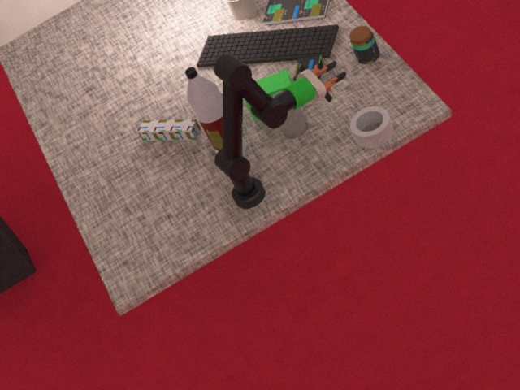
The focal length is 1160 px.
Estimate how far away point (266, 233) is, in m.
3.901
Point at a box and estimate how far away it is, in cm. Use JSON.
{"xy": [169, 130], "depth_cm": 336.2}
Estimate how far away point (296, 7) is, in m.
3.568
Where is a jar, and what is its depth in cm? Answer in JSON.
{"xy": [364, 45], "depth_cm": 325.4}
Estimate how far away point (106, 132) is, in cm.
352.1
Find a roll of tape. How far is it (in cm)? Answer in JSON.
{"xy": [376, 134], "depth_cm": 305.8}
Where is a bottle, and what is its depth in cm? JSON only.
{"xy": [207, 106], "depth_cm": 310.3}
